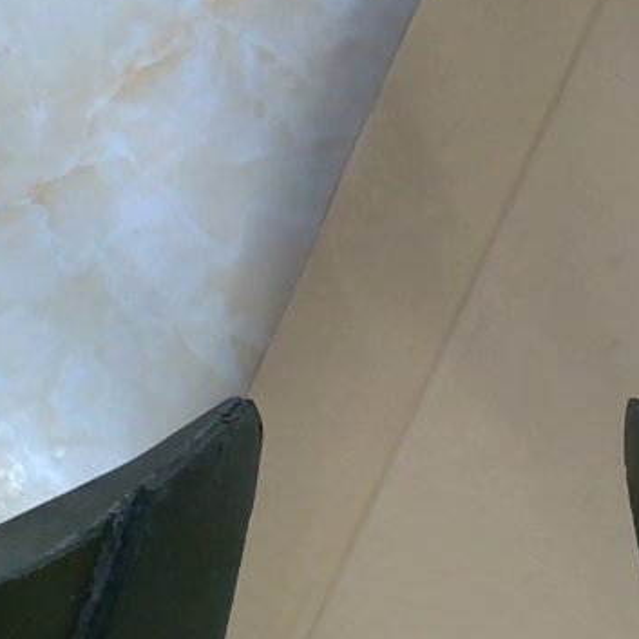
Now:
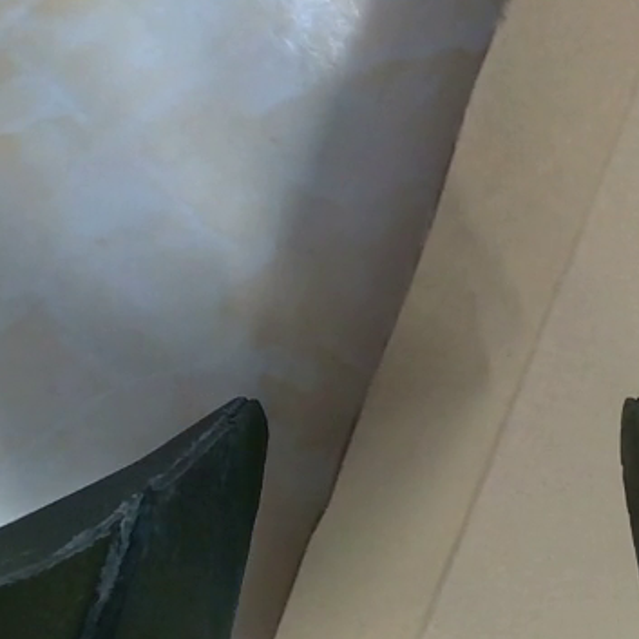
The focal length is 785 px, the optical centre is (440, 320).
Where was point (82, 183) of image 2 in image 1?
[142, 196]
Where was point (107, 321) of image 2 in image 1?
[148, 279]
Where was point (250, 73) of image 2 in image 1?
[247, 139]
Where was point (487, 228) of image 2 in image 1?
[411, 254]
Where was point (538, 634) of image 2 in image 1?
[459, 590]
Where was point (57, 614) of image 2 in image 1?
on the gripper
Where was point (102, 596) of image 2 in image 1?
on the gripper
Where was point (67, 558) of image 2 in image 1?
on the gripper
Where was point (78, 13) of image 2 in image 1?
[149, 101]
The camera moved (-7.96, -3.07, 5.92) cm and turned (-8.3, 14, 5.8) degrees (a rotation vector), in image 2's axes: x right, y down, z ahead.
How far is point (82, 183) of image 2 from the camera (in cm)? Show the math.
Same point in image 1: (142, 196)
Lens distortion: small
With the camera's turn undone = (142, 196) rotated by (8.3, -14, -5.8) degrees = (-142, 96)
Parallax in x = -142 - 82 = -224 px
Pixels from centre = -142 - 440 = -582 px
Depth = (focal length * move right - pixels from centre * move ahead) / parallax = (785 * (-7.96) - (-582) * 5.92) / (-224) = (-6248.6 - (-3445.44)) / (-224) = -2803.16 / (-224) = 12.5 cm
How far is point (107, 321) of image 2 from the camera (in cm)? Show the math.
Same point in image 1: (148, 279)
Lens distortion: small
With the camera's turn undone = (148, 279) rotated by (8.3, -14, -5.8) degrees = (-115, 195)
Parallax in x = -115 - 107 = -222 px
Pixels from centre = -115 - 440 = -555 px
Depth = (focal length * move right - pixels from centre * move ahead) / parallax = (785 * (-7.96) - (-555) * 5.92) / (-222) = (-6248.6 - (-3285.6)) / (-222) = -2963 / (-222) = 13.3 cm
